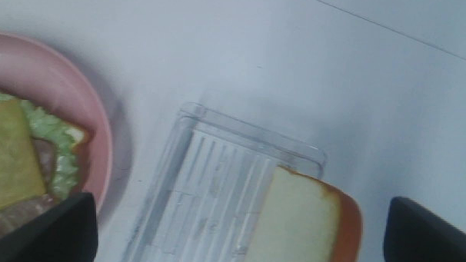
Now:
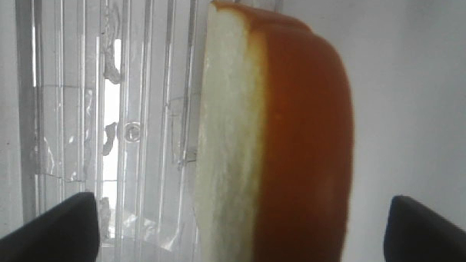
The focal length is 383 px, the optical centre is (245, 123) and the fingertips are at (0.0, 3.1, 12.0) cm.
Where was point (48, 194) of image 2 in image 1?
[149, 258]
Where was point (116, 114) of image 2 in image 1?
[208, 215]
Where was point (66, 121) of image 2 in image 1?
[178, 214]
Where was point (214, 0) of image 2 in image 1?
[278, 165]
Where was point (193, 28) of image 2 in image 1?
[262, 176]
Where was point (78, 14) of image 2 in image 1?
[206, 157]
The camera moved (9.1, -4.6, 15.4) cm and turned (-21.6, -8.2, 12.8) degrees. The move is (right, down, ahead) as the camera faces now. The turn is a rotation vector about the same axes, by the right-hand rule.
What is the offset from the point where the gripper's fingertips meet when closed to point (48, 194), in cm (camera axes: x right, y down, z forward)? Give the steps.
In image 1: (149, 258)
Lens distortion: small
Corrected for the turn = (149, 258) rotated by (21.6, 8.2, -12.8) degrees = (224, 118)
Shift in x = 224 - 48 = 176 px
Pixels from centre = 224 - 245 = -21 px
Depth = (focal length * move right - pixels from centre * move ahead) / shift = (383 * 9.1 - (-21) * 15.4) / 176 = (3485.3 - (-323.4)) / 176 = 3808.7 / 176 = 21.6 cm
Right of the camera = (x - centre x) * depth / focal length = (48 - 245) * 21.6 / 383 = -11.1 cm
Down from the camera = (y - centre y) * depth / focal length = (194 - 123) * 21.6 / 383 = 4.0 cm
Offset = (right, down, depth) - fingertips = (-11.1, 4.0, 21.6) - (0.0, 3.1, 12.0) = (-11.1, 0.9, 9.6) cm
Between the fingers? no
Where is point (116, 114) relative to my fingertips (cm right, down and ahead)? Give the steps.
In image 1: (208, 215)
Lens distortion: small
Corrected for the turn = (208, 215) rotated by (21.6, 8.2, -12.8) degrees = (268, 69)
Shift in x = 268 - 116 = 152 px
Pixels from centre = 268 - 245 = 23 px
Depth = (focal length * move right - pixels from centre * move ahead) / shift = (383 * 9.1 - 23 * 15.4) / 152 = (3485.3 - 354.2) / 152 = 3131.1 / 152 = 20.6 cm
Right of the camera = (x - centre x) * depth / focal length = (116 - 245) * 20.6 / 383 = -6.9 cm
Down from the camera = (y - centre y) * depth / focal length = (114 - 123) * 20.6 / 383 = -0.5 cm
Offset = (right, down, depth) - fingertips = (-6.9, -0.5, 20.6) - (0.0, 3.1, 12.0) = (-6.9, -3.6, 8.6) cm
Between the fingers? no
